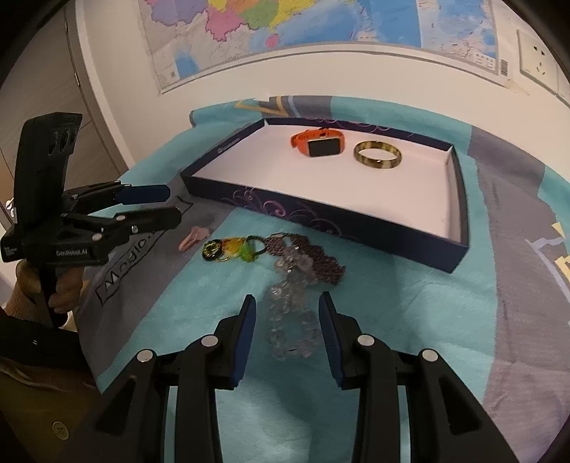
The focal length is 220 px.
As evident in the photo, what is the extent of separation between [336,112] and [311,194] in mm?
239

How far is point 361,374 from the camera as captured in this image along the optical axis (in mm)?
63

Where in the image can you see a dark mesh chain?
[314, 256]

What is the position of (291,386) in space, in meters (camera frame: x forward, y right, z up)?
(0.106, 0.003, -0.080)

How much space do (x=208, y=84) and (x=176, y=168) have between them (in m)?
0.32

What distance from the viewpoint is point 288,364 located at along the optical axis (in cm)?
11.6

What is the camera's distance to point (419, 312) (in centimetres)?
11.8

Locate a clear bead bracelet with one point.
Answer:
[290, 316]

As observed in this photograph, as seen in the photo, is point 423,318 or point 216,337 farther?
point 423,318

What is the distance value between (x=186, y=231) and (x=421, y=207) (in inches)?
9.35

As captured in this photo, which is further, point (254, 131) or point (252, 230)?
point (254, 131)

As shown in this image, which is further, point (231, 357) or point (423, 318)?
point (423, 318)

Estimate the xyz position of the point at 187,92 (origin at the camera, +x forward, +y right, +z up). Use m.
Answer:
(0.491, -0.301, 0.470)

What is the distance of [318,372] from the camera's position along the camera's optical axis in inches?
4.32

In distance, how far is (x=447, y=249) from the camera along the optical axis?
11.7cm

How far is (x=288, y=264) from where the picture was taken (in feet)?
0.52

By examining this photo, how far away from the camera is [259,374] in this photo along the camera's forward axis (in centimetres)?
11.4

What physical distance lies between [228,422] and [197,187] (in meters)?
0.23

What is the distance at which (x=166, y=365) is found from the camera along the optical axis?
0.07 metres
